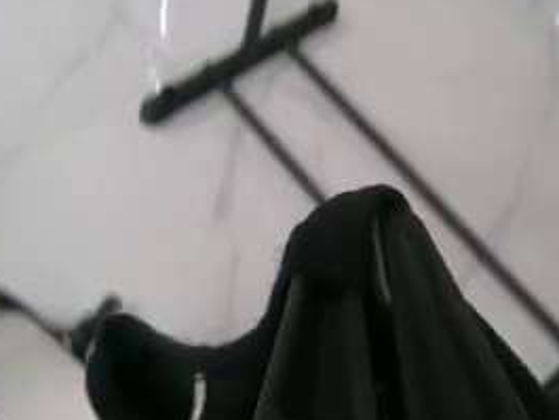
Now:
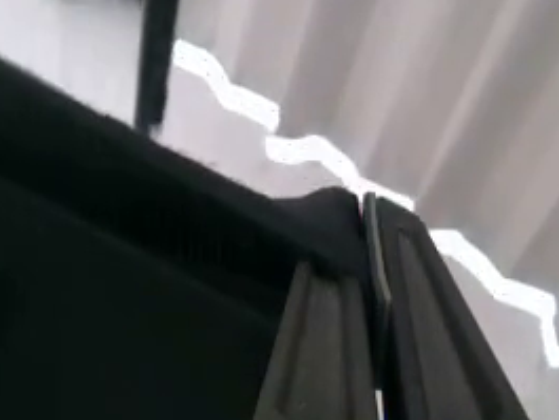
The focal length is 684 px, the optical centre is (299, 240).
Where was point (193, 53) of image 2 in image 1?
out of view
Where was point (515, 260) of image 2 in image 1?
out of view
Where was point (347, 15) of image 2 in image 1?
out of view
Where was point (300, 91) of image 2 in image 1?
out of view
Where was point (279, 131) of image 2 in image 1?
out of view
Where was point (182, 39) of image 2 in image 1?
out of view
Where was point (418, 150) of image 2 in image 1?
out of view
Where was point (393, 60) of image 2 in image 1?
out of view
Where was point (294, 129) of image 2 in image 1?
out of view
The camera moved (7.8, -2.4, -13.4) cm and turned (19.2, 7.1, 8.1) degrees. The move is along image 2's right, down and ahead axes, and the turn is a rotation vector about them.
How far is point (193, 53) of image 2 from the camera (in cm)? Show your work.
In image 1: out of view, so can't triangulate
Depth by eye ~ 187.5 cm
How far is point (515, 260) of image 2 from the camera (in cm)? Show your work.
In image 1: out of view, so can't triangulate
Depth by eye ~ 155.6 cm
